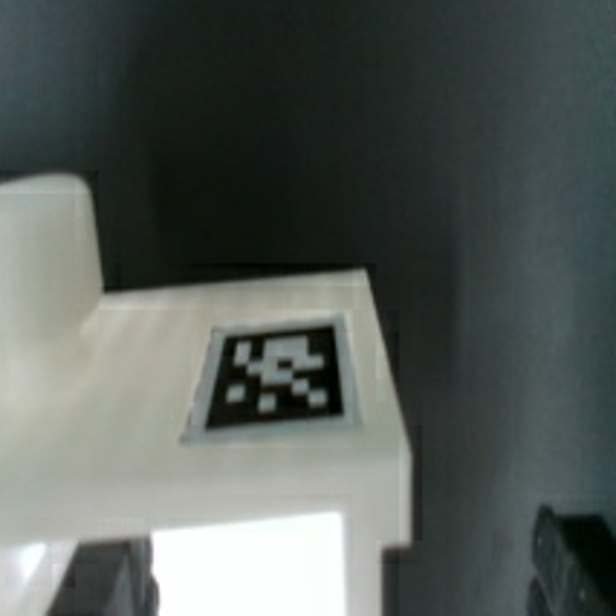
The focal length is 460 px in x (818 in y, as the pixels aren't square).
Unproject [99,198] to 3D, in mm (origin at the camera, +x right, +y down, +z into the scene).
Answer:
(-43, -13, 96)

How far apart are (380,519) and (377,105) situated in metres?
0.050

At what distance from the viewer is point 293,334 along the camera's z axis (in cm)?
8.4

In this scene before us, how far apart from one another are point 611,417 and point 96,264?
0.370 feet

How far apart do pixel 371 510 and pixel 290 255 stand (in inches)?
1.74

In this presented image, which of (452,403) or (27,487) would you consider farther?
(452,403)

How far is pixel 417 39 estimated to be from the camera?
0.090 metres

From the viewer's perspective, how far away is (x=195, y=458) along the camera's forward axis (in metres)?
0.063

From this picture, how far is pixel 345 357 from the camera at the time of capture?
7.8cm

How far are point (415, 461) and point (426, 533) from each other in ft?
0.039

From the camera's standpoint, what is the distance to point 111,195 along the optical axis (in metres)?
0.095

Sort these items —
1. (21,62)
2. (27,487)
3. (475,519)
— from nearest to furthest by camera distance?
(27,487)
(21,62)
(475,519)

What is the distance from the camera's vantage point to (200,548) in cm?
11.2

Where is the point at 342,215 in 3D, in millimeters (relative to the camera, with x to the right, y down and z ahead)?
(7, -11, 97)

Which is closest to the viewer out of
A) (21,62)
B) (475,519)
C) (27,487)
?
(27,487)

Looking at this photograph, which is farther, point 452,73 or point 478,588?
point 478,588

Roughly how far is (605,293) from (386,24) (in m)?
0.060

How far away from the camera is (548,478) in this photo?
0.360 feet

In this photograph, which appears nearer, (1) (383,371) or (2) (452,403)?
(1) (383,371)

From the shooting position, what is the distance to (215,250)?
9.8 cm

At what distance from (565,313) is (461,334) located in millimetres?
23

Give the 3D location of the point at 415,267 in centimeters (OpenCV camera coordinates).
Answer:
(2.3, -0.5, 9.9)

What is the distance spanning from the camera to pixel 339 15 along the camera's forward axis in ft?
0.293
